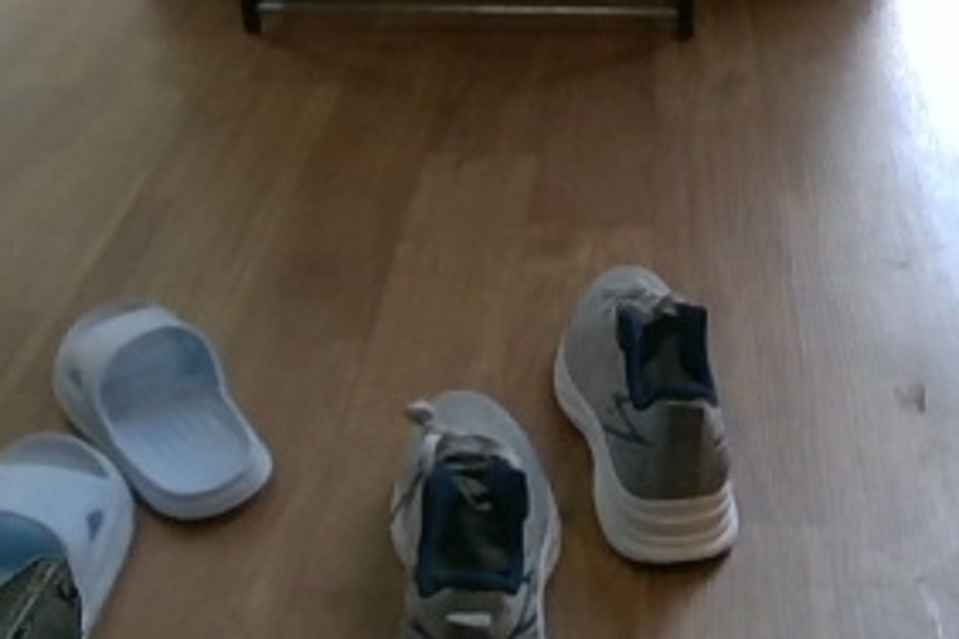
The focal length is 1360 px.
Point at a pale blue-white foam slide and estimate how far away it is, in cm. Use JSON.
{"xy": [141, 385], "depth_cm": 89.4}
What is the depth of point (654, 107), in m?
1.368
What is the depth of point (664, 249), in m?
1.131
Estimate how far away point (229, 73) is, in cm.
145.5
